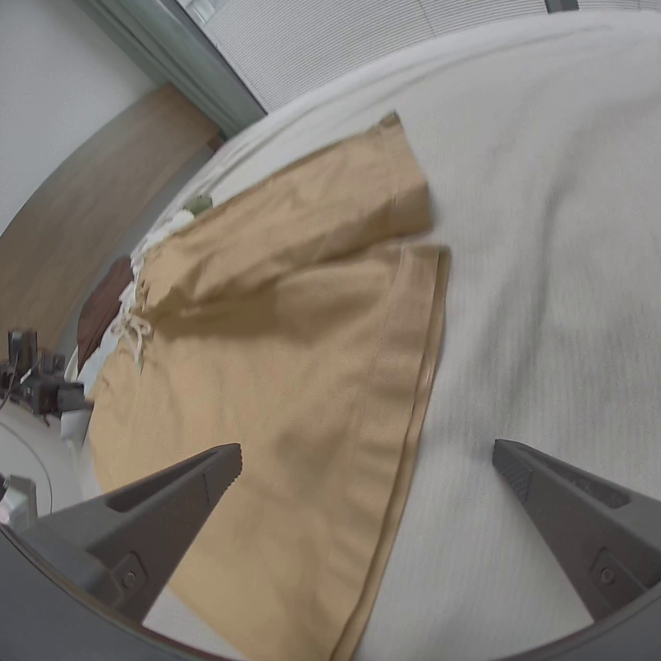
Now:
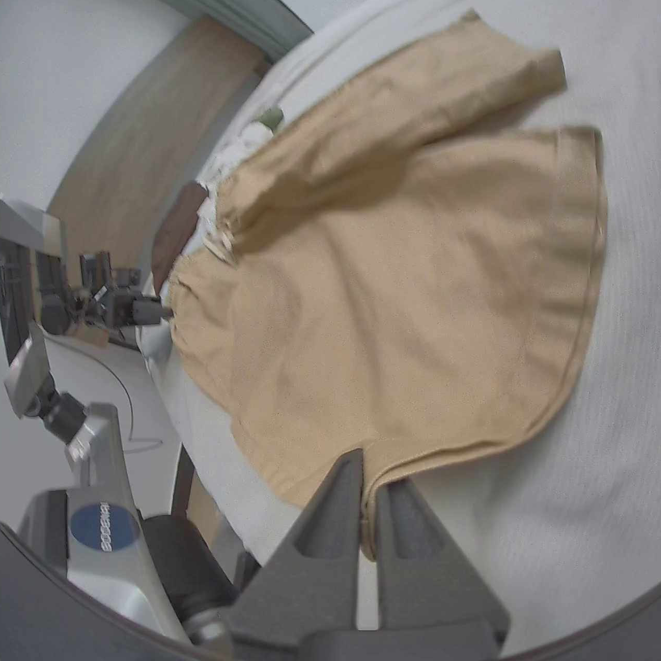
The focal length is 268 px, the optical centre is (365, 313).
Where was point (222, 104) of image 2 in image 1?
[170, 175]
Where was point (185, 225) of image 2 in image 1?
[110, 303]
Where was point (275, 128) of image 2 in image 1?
[202, 217]
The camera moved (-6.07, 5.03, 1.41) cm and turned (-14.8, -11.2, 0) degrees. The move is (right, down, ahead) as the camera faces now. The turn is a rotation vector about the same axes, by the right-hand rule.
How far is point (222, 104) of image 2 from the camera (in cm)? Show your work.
In image 1: (170, 175)
Lens distortion: too large to triangulate
Estimated depth ≈ 89.5 cm
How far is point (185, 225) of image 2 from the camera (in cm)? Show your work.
In image 1: (110, 303)
Lens distortion: too large to triangulate
Estimated depth ≈ 50.7 cm
